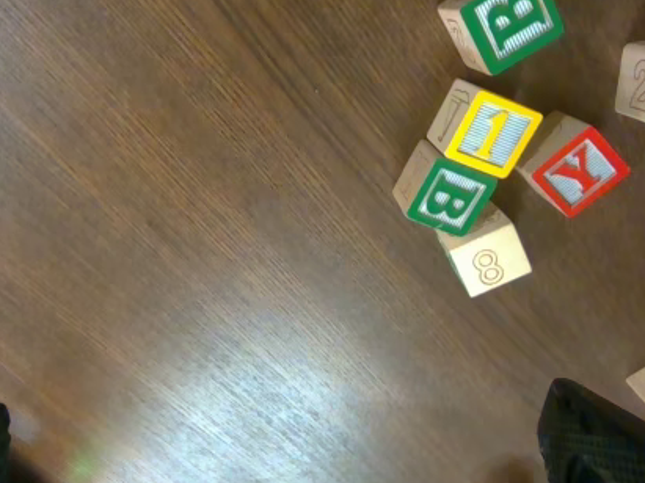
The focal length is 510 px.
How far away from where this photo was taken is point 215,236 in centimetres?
26.4

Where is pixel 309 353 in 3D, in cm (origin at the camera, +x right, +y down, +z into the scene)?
(-0.8, 6.6, 30.1)

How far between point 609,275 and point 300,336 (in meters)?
0.168

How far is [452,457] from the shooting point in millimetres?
345

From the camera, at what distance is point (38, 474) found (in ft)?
1.106

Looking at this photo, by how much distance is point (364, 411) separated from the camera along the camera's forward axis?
32.4 cm

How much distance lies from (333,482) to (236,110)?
0.849 feet

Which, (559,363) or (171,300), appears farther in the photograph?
(559,363)

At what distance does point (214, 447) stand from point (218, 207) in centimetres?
17.3

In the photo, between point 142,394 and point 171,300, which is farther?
point 142,394

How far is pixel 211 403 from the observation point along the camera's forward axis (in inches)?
12.41

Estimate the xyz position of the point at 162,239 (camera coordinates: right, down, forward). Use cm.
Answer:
(-8.5, -0.1, 26.3)

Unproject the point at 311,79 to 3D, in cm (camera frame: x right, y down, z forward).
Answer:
(-0.6, -7.4, 23.3)

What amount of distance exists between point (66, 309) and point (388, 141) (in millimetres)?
200

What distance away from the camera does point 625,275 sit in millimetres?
290

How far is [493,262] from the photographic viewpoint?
0.246m

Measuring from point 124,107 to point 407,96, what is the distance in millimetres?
132

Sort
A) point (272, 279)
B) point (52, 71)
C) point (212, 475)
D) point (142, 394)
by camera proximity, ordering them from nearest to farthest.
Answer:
1. point (52, 71)
2. point (272, 279)
3. point (142, 394)
4. point (212, 475)

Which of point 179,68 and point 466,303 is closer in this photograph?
point 179,68

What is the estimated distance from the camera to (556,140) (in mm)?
231

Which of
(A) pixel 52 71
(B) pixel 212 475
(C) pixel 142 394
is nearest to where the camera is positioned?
(A) pixel 52 71

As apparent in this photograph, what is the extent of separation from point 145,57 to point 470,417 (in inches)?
11.01

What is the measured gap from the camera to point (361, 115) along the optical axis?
0.242 metres
